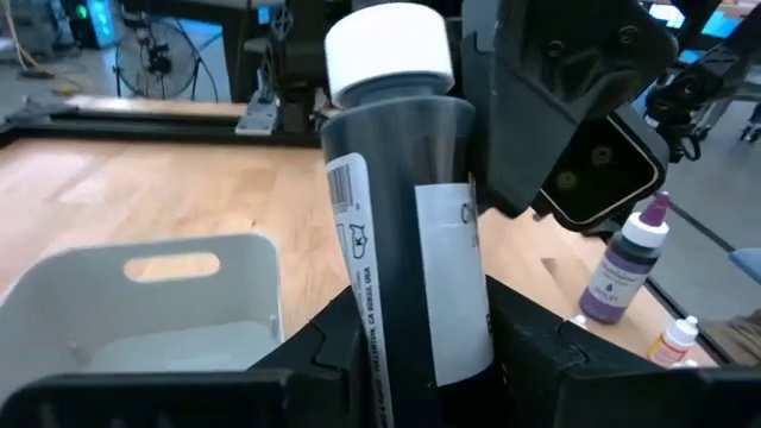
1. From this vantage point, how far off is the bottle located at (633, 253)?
28.9 cm
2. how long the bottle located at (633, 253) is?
11.7 cm
